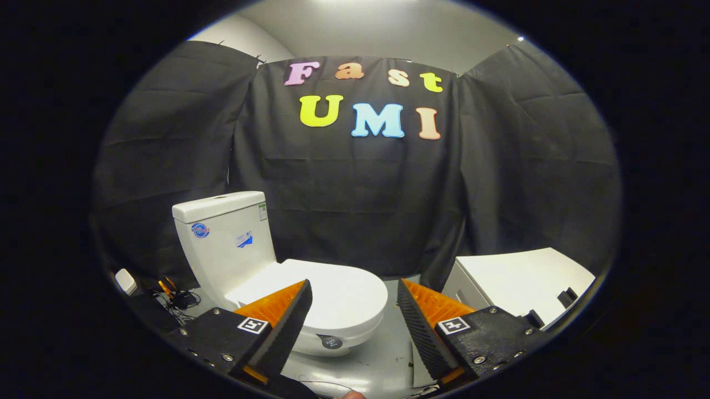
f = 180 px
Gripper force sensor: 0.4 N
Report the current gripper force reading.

The gripper force sensor reads 0.4 N.

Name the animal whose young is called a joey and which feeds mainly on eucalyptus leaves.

The koala.

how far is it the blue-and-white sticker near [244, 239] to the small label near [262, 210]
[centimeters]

Around 14.8 cm.

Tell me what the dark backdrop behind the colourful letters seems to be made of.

It seems to be made of black fabric.

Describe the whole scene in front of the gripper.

A white toilet with a closed lid stands on the left, and a white cabinet-like piece sits on the right. Black curtains hang behind them, with colourful letters spelling "Fast UMI" on the middle one. The two orange and black jaws of the gripper reach in from the bottom of the view.

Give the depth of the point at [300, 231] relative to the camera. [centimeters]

Around 115.9 cm.

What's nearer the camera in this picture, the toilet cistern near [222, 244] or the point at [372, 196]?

The toilet cistern near [222, 244].

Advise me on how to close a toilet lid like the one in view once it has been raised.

Lower it slowly and gently.

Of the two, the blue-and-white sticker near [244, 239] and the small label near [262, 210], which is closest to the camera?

The blue-and-white sticker.

